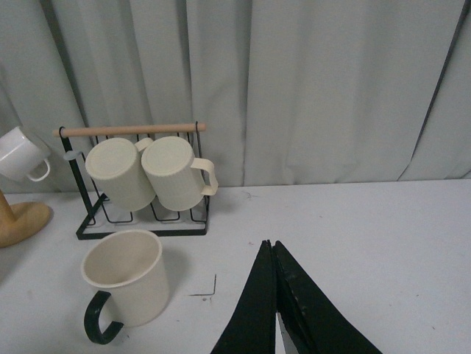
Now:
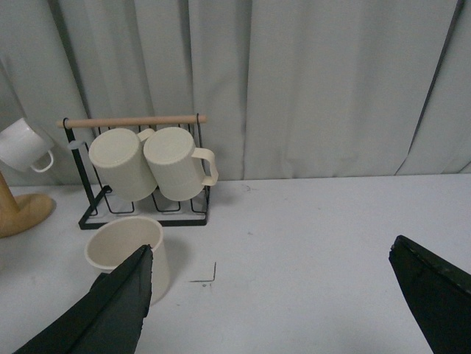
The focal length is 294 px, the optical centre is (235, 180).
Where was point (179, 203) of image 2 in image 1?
[178, 212]
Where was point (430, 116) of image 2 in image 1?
[434, 122]
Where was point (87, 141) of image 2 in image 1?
[84, 151]
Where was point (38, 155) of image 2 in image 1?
[34, 164]
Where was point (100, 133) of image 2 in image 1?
[97, 142]
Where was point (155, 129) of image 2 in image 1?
[154, 138]
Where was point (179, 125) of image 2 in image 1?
[177, 134]
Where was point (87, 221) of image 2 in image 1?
[84, 231]
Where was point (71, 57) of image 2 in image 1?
[66, 64]
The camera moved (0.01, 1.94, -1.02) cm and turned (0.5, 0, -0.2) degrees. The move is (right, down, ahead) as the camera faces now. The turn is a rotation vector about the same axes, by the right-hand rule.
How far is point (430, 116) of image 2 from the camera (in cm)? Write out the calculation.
In image 1: (434, 122)
Lens distortion: small
Without the rotation = (434, 122) rotated by (-0.5, 0, 0.2) degrees = (434, 125)
Parallax in y = 125 - 116 = 9 px, too small to triangulate
Estimated depth: about 54.9 cm
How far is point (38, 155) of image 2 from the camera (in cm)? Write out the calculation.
In image 1: (34, 164)
Lens distortion: small
Without the rotation = (34, 164) rotated by (-0.5, 0, 0.2) degrees = (34, 166)
Parallax in y = 166 - 155 = 11 px
Pixels from centre = 166 - 180 = -14 px
Depth = (focal length * move down - pixels from centre * move ahead) / parallax = (294 * 1.94 - (-14) * (-1.02)) / 11 = (570.36 - 14.28) / 11 = 556.08 / 11 = 50.6 cm
